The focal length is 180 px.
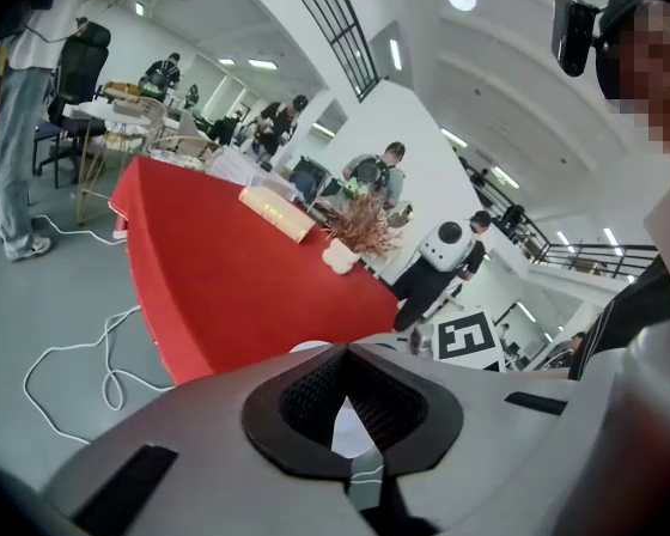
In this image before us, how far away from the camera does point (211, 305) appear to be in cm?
20.2

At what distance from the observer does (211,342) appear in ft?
0.558

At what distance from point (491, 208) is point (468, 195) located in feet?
6.276

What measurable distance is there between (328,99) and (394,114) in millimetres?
1334

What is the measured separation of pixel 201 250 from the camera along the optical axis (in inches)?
9.97

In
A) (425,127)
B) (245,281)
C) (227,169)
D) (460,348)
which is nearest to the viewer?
(460,348)

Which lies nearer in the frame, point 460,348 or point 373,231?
point 460,348

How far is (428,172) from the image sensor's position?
109.81 inches

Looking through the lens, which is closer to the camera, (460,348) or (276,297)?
(460,348)

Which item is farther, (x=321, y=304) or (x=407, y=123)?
(x=407, y=123)

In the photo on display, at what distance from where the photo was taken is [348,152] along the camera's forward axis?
3.202 metres

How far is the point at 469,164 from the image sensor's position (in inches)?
144.76

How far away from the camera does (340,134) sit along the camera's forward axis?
3219mm

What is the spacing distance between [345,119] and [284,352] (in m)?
4.499

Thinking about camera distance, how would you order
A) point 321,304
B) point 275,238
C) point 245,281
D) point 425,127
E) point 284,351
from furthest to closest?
point 425,127, point 275,238, point 321,304, point 245,281, point 284,351

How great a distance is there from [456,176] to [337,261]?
342.8cm

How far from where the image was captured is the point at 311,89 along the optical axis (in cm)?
281.6

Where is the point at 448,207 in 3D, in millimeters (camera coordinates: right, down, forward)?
(2006, -1057, 2778)

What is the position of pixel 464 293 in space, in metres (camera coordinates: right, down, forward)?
(3.414, 0.724, 4.149)

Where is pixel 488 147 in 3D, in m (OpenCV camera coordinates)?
(4.021, -3.099, 3.241)

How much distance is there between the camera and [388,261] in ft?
10.583

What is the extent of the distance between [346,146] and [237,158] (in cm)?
269.7

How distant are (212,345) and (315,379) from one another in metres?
0.156
